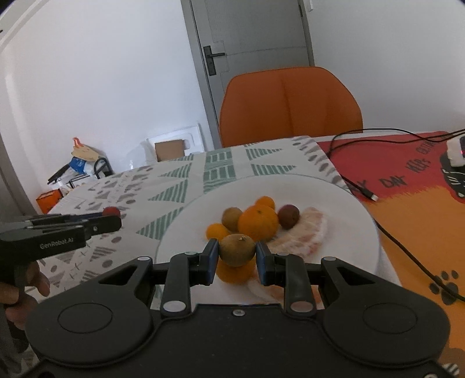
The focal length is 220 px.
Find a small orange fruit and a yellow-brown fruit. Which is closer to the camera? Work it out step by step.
Small orange fruit: at (215, 231), depth ≈ 22.4 cm
Yellow-brown fruit: at (236, 247), depth ≈ 13.0 cm
Depths: 13.0 < 22.4
Answer: yellow-brown fruit
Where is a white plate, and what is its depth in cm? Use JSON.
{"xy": [351, 239], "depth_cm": 17.6}
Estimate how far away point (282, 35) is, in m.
1.260
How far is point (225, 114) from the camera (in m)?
0.632
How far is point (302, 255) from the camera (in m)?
0.179
